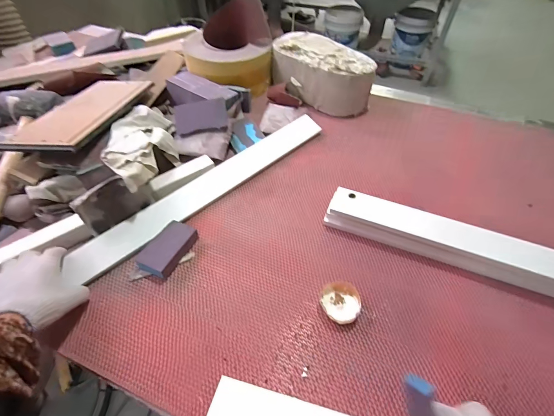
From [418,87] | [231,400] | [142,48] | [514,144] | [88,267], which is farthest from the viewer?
[418,87]

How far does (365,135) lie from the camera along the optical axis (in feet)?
2.488

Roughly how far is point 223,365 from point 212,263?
0.166 meters

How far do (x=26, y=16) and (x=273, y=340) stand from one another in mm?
1789

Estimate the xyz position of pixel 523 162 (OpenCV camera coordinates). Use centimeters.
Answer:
(58.9, -10.9, 72.0)

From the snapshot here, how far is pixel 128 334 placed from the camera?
1.486 ft

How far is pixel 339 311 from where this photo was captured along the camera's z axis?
47.1 centimetres

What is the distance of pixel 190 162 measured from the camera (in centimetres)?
63.7

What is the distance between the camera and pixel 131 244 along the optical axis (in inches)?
20.82

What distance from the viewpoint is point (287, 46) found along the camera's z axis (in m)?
0.788

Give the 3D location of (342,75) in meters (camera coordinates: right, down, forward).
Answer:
(0.155, -0.312, 0.712)

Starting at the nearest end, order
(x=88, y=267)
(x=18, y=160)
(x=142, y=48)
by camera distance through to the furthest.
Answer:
(x=88, y=267)
(x=18, y=160)
(x=142, y=48)

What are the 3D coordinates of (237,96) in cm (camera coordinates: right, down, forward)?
(-9.7, -27.6, 74.8)

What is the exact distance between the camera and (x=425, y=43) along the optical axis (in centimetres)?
214.3

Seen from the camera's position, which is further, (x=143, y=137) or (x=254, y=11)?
(x=254, y=11)

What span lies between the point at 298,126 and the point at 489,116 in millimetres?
542

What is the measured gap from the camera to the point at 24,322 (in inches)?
14.22

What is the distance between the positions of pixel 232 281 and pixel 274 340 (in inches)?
4.78

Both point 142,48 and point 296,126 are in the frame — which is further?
point 142,48

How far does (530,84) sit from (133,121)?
69.75 inches

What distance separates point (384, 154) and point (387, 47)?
1.882 metres

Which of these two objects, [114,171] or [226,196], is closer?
[114,171]

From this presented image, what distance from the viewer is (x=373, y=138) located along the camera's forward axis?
75.1 cm
